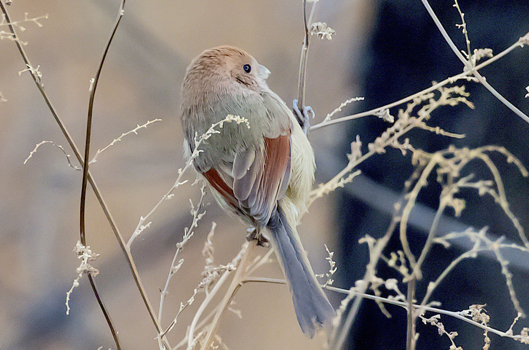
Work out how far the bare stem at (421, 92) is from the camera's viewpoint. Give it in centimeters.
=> 24.2 centimeters from the camera.
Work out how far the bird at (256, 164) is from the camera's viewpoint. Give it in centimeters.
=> 27.4 centimeters from the camera.
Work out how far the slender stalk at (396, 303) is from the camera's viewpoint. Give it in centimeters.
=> 22.7 centimeters from the camera.
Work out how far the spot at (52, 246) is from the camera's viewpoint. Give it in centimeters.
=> 40.3 centimeters from the camera.
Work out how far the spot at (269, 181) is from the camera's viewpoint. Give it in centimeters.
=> 27.1 centimeters from the camera.
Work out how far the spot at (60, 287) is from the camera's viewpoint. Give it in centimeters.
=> 40.3 centimeters from the camera.
